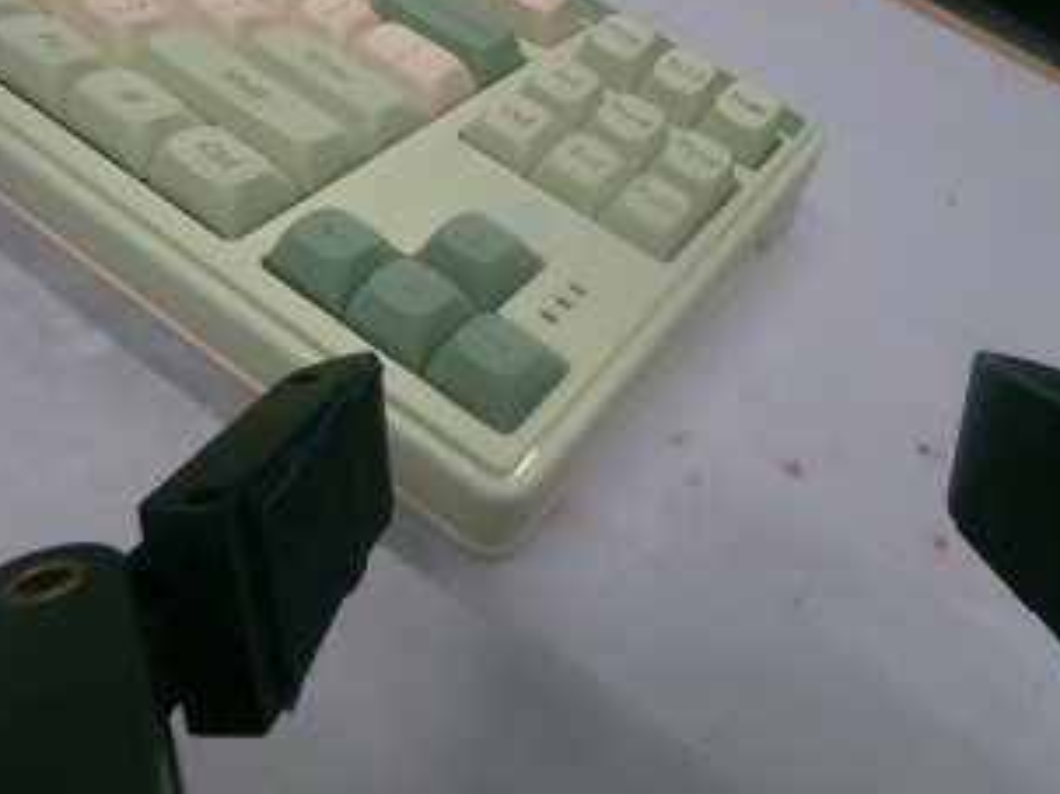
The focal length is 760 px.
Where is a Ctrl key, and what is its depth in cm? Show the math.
Position in the image: (211, 173)
Opposite edges: (169, 143), (268, 215)
Apparent span = sqrt((268 - 169)^2 + (215 - 143)^2) = 122 px
True span: about 2.2 cm
Distance from the camera = focal length * true span / apparent span = 760 * 2.2 / 122 = 13.7 cm
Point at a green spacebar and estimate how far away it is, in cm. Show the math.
Position in the image: (243, 103)
Opposite edges: (155, 35), (342, 170)
Apparent span = sqrt((342 - 155)^2 + (170 - 35)^2) = 231 px
True span: about 5.0 cm
Distance from the camera = focal length * true span / apparent span = 760 * 5.0 / 231 = 16.5 cm
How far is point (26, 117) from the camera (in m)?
0.147
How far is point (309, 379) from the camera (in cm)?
8.9
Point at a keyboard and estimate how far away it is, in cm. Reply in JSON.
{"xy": [383, 155], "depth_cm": 16.4}
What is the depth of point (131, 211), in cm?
14.0
